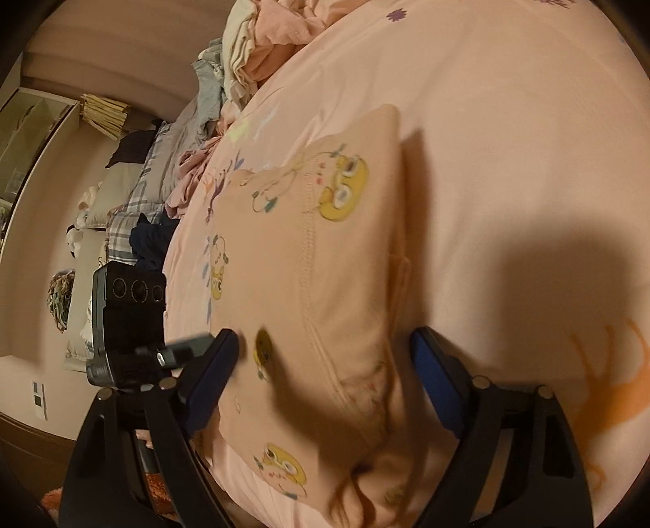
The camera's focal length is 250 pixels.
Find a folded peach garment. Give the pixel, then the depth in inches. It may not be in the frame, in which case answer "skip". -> (309, 284), 4 inches
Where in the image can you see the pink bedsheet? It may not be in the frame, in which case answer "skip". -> (508, 142)
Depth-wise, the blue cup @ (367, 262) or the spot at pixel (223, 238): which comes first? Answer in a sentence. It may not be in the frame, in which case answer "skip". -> skip
